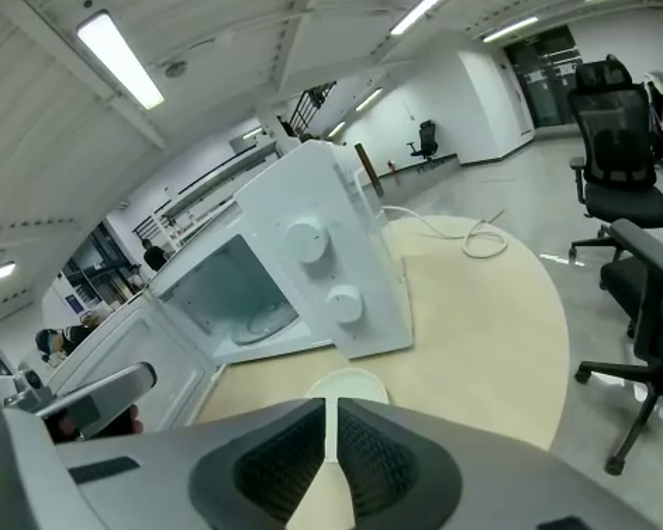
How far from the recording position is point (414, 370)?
223mm

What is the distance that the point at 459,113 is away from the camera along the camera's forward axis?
3.672m

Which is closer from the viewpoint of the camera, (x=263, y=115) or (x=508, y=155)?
(x=263, y=115)

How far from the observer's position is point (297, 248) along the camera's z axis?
0.184m

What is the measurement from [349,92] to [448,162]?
2900mm

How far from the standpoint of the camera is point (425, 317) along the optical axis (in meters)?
0.289

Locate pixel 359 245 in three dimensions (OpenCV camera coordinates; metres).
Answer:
(0.025, -0.018, 0.188)

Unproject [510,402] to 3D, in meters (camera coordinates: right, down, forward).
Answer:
(0.165, 0.121, 0.135)

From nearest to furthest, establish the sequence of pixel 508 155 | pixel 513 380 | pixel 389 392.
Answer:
pixel 513 380, pixel 389 392, pixel 508 155

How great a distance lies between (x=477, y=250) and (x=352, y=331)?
0.297 m

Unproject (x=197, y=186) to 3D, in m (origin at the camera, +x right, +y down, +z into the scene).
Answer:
(-1.693, -1.042, 2.413)

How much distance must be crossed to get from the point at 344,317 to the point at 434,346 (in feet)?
0.421

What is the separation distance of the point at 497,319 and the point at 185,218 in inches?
132.02

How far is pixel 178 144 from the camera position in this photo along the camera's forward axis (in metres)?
2.607

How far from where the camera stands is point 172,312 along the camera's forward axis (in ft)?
1.206

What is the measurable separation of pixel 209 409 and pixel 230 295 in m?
0.289

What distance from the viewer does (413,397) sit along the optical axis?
19.4cm

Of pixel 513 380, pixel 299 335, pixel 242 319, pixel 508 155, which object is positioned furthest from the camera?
pixel 508 155

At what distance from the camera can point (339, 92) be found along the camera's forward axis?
180.30 inches

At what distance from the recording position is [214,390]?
380 millimetres

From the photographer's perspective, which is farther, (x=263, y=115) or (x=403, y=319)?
(x=263, y=115)

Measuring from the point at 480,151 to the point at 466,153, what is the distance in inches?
13.28

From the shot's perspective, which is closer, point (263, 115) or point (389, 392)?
point (389, 392)
